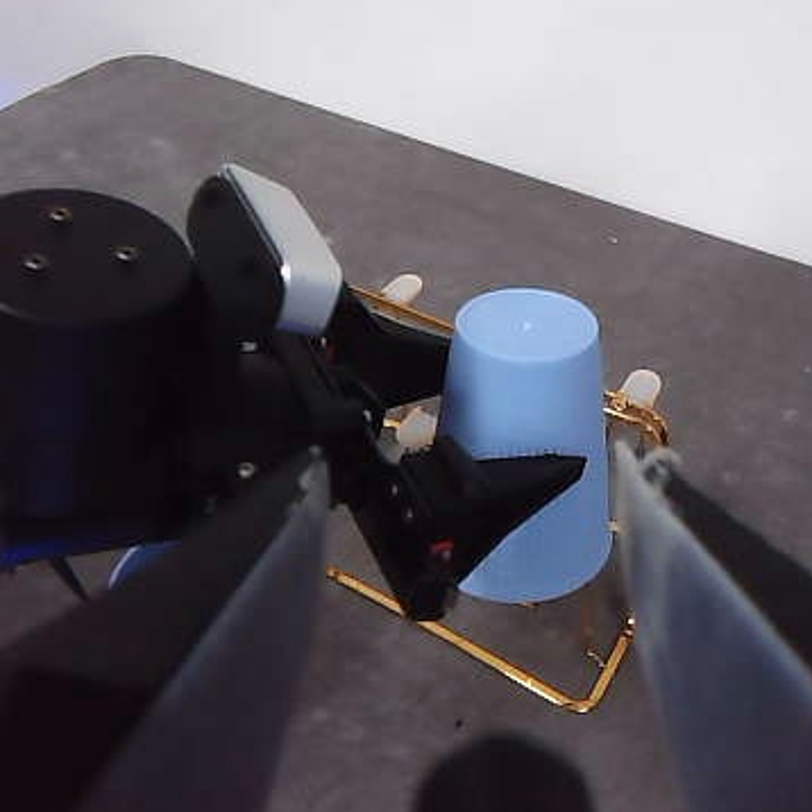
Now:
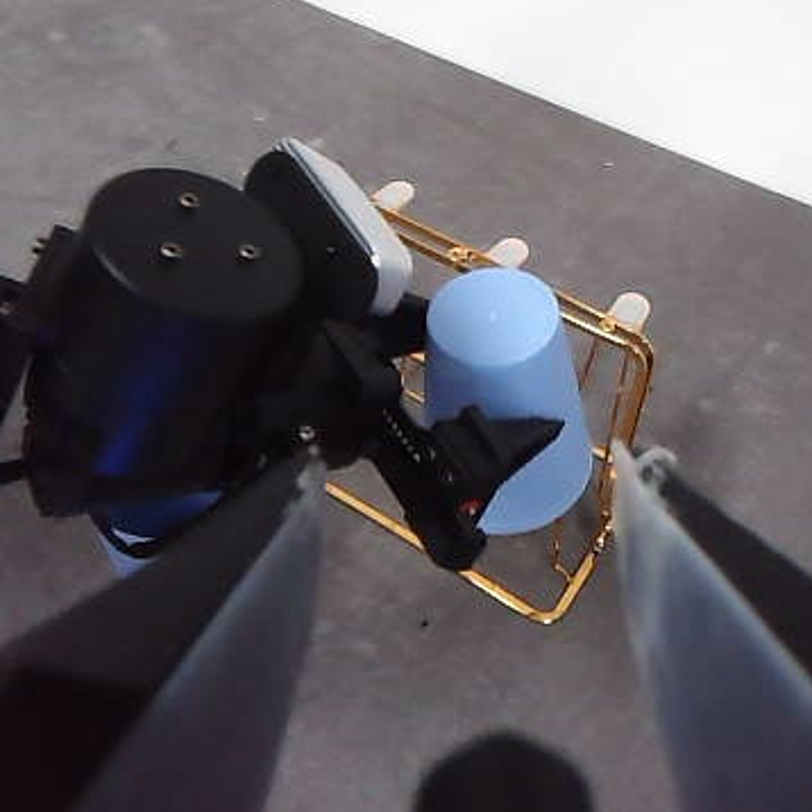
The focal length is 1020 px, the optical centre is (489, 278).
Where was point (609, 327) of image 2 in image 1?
[620, 406]
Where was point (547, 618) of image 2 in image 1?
[583, 706]
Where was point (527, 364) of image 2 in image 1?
moved
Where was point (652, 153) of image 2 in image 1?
[655, 227]
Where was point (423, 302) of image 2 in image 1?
moved
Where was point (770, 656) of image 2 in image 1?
on the gripper
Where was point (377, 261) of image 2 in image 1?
moved
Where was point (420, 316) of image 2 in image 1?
moved
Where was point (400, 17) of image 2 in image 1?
[400, 112]
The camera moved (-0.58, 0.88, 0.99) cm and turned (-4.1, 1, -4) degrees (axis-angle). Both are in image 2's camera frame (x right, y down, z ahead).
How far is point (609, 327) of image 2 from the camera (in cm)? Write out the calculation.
Match in image 1: (620, 406)
Lens distortion: small
Without the rotation = (620, 406) rotated by (4.1, -1, 4) degrees = (595, 340)
Parallax in x = 595 − 609 = -14 px
Pixels from centre = 595 − 489 = 106 px
Depth = (focal length × move right − pixels from centre × move ahead) ÷ parallax = (1020 × (-0.58) − 106 × 0.99) ÷ (-14) = (-591.6 − 104.94) ÷ (-14) = -696.54 ÷ (-14) = 49.8 cm
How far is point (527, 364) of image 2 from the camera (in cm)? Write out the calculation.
Match in image 1: it moved, so can't triangulate
Depth by eye ≈ 33.4 cm
